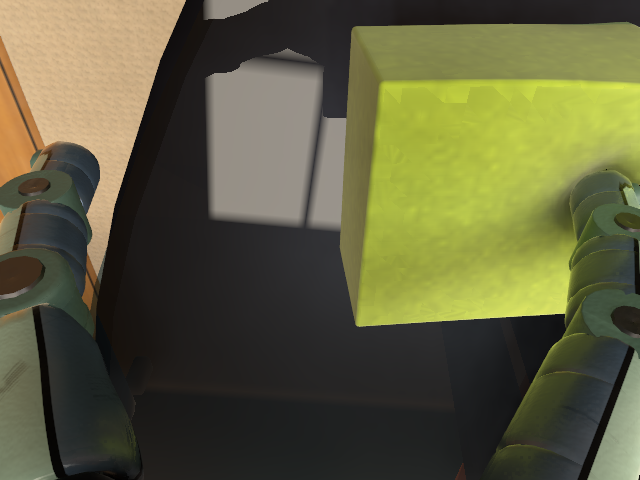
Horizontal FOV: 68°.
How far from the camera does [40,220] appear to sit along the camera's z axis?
2.76 inches

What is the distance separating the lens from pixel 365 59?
7.4cm

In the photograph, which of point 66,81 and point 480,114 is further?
point 66,81

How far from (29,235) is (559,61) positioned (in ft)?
0.27

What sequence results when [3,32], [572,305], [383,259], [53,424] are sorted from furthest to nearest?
[3,32], [383,259], [572,305], [53,424]

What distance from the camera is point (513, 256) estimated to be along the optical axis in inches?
3.55

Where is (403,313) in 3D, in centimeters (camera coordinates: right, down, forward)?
(1.7, 1.5, 9.7)

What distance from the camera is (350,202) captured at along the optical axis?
0.316 ft

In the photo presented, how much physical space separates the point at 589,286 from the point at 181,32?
11.4 centimetres

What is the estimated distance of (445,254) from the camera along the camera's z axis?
0.09m

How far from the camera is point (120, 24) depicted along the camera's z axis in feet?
2.69

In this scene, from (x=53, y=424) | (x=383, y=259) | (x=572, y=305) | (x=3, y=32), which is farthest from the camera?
(x=3, y=32)

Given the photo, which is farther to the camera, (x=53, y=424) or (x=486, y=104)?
(x=486, y=104)

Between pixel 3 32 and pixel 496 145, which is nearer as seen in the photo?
pixel 496 145

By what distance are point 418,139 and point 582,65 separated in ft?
0.09

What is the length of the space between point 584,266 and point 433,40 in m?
0.04

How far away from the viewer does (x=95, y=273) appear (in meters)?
1.24

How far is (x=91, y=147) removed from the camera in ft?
3.22

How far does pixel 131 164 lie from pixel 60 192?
0.08 m

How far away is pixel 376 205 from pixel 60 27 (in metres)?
0.95

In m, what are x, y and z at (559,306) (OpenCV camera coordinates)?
(0.050, 0.014, 0.099)

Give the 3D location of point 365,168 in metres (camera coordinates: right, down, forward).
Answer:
(0.008, -0.012, 0.079)

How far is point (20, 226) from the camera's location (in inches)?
2.71
